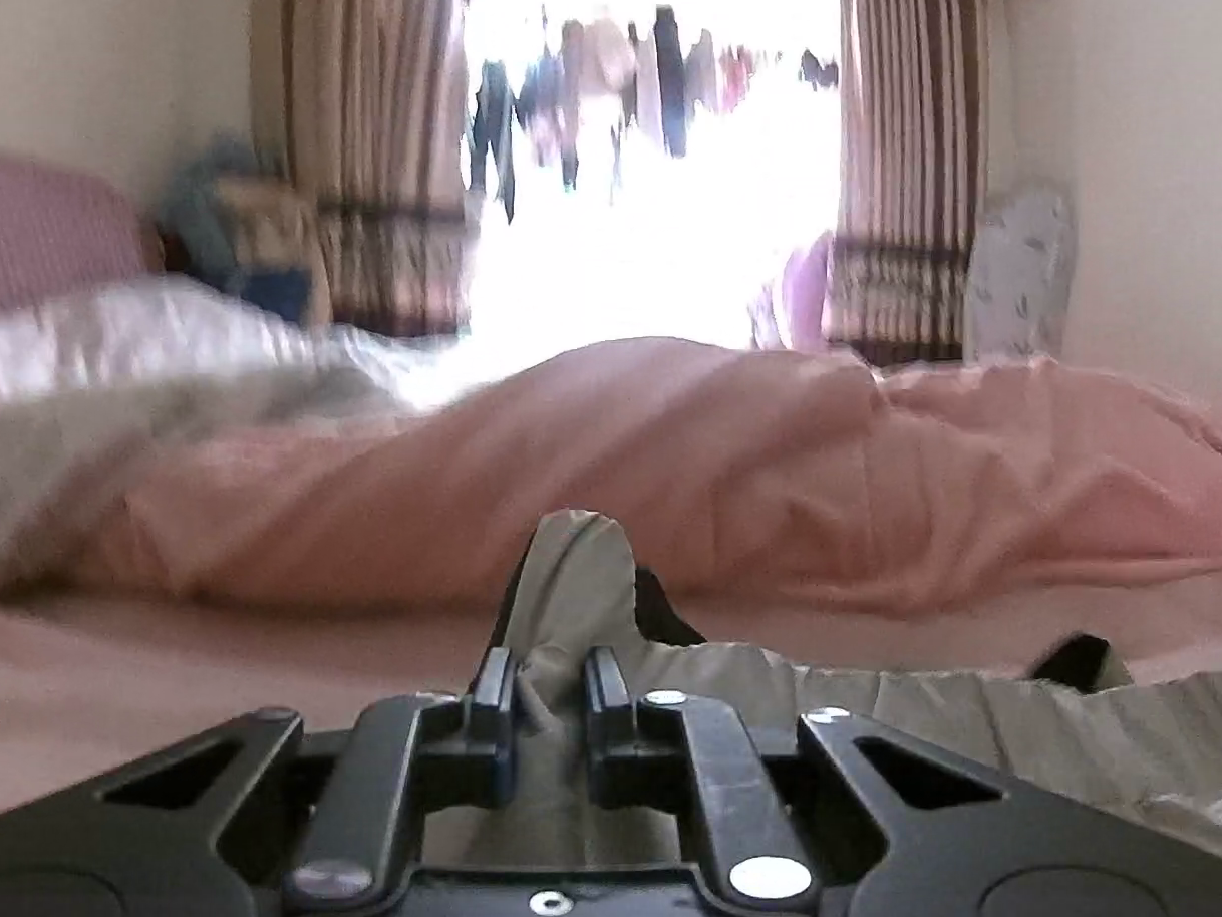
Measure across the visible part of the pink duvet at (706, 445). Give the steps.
Actual size ≈ 18.1 cm
Edges: (705, 593), (707, 348)
Apparent size = √((707 − 705)² + (593 − 348)²) = 245 px
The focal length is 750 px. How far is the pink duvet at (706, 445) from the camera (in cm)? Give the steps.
Distance = focal length × actual size ÷ apparent size = 750 × 18.1 ÷ 245 = 55.4 cm
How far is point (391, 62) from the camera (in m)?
1.986
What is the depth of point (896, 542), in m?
0.522
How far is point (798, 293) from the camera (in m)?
2.531
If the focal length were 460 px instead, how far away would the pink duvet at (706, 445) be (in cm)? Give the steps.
Distance = focal length × actual size ÷ apparent size = 460 × 18.1 ÷ 245 = 34.0 cm
